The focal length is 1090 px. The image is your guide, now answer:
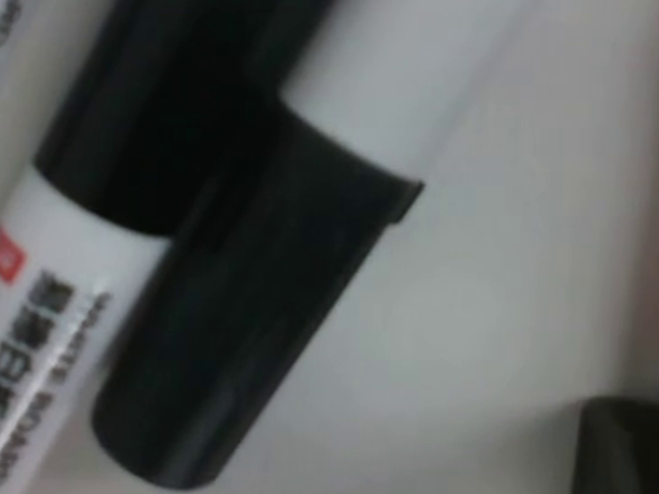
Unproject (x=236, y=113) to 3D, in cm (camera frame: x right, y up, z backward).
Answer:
(-0.7, 1.1, -8.8)

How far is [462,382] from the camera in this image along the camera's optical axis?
0.109 metres

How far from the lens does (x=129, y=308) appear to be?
9.5 cm

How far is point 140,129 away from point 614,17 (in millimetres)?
43

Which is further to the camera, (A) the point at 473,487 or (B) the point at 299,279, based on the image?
(A) the point at 473,487

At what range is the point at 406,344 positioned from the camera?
108mm

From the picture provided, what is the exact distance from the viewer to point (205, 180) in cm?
9.0

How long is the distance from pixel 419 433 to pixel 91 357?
0.114 ft

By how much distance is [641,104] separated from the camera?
10.1 cm

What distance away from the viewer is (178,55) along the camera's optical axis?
0.086m

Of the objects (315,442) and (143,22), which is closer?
(143,22)

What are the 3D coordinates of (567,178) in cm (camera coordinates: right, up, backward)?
(2.2, 0.6, -10.4)

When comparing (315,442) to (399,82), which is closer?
(399,82)

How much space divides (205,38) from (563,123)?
3.5cm

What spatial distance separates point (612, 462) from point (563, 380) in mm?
13

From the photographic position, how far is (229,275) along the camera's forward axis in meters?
0.090

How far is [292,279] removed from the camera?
90 mm

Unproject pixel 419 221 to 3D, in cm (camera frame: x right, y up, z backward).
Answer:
(0.9, 0.2, -10.4)

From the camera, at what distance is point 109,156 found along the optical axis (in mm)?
88
